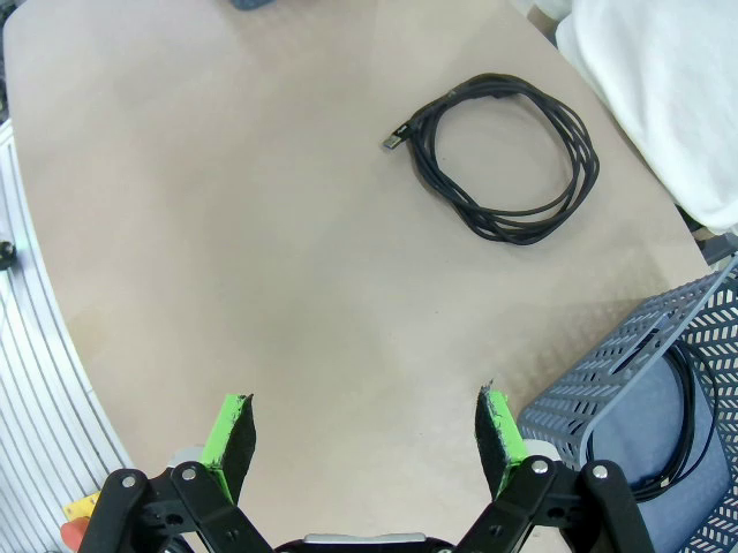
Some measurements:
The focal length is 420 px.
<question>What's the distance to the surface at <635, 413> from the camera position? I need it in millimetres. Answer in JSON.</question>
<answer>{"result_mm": 327}</answer>
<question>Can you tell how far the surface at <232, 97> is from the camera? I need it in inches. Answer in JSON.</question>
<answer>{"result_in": 14.3}</answer>
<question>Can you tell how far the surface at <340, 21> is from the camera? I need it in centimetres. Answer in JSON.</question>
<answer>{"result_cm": 38.5}</answer>
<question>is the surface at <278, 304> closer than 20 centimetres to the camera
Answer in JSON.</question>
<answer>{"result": false}</answer>
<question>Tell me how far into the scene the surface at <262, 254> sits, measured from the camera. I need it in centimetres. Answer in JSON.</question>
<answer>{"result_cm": 33.9}</answer>
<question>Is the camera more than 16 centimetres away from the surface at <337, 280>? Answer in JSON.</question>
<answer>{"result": true}</answer>
